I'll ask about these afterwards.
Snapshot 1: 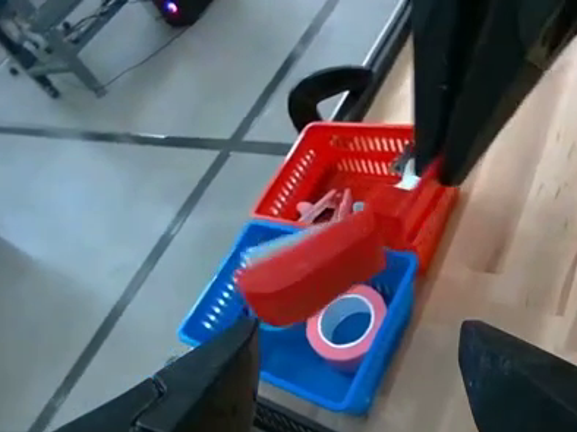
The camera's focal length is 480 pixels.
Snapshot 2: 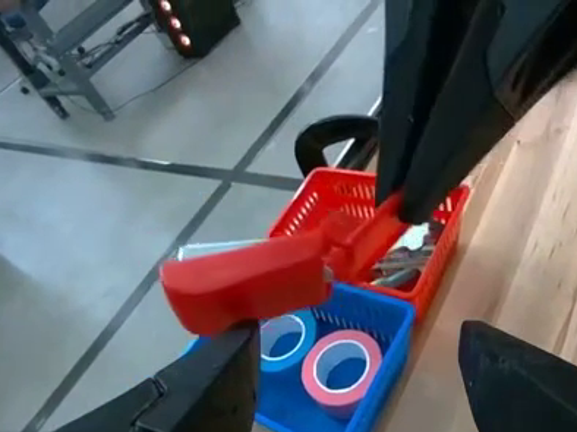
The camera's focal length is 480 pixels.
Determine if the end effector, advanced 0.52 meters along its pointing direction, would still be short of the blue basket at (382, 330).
No
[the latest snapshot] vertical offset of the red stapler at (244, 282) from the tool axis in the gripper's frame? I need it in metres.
Up by 0.016 meters
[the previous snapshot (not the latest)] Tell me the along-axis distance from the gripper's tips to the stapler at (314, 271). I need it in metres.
0.011 meters
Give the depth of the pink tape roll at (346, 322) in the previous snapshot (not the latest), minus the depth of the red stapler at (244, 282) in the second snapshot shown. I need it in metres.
0.258 meters
